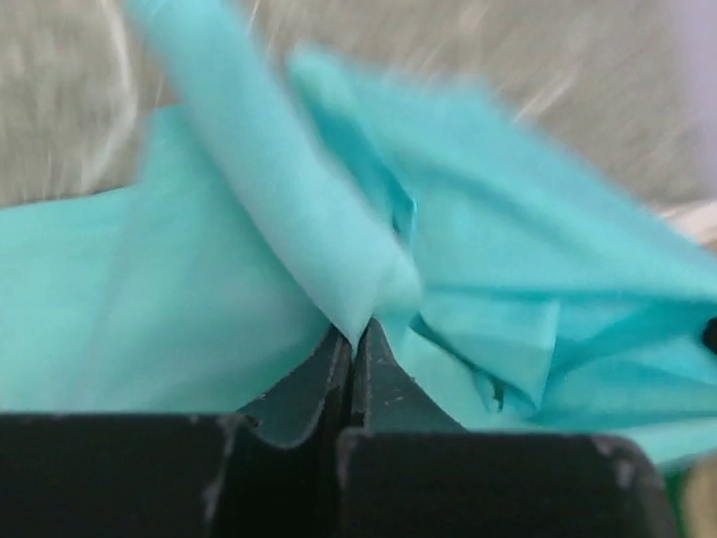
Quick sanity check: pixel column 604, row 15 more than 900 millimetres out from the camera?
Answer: No.
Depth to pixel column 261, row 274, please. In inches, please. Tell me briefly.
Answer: Pixel column 261, row 274 has a depth from the camera of 9 inches.
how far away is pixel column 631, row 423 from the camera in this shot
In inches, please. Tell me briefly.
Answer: The camera sees pixel column 631, row 423 at a depth of 8 inches.
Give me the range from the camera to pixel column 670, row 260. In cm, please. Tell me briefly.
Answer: Pixel column 670, row 260 appears at a camera distance of 21 centimetres.
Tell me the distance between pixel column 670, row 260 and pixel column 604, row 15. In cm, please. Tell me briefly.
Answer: The Euclidean distance from pixel column 670, row 260 to pixel column 604, row 15 measures 43 centimetres.
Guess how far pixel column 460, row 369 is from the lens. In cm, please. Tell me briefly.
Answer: The distance from the camera to pixel column 460, row 369 is 24 centimetres.
